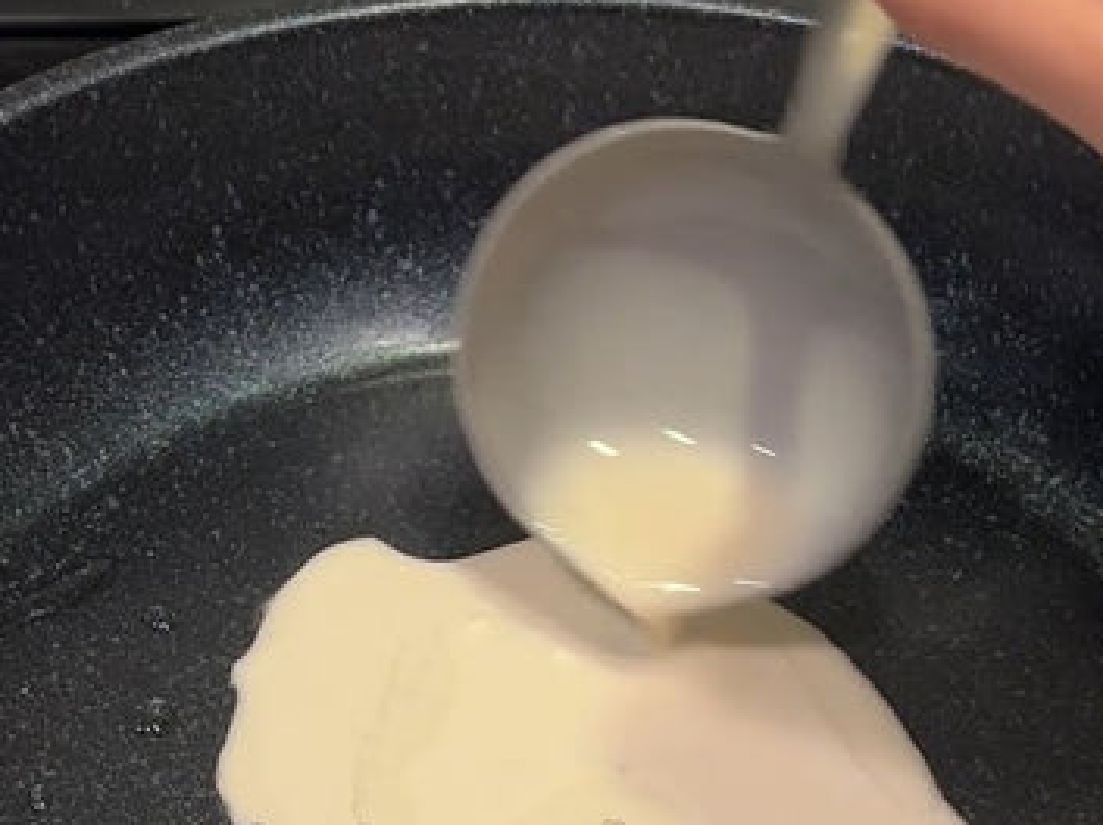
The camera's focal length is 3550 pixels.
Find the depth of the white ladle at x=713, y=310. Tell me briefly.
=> Approximately 55.9 cm.
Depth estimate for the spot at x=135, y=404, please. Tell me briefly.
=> Looks like 59.9 cm.
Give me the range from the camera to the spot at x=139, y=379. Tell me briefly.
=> 60.0 cm, roughly.
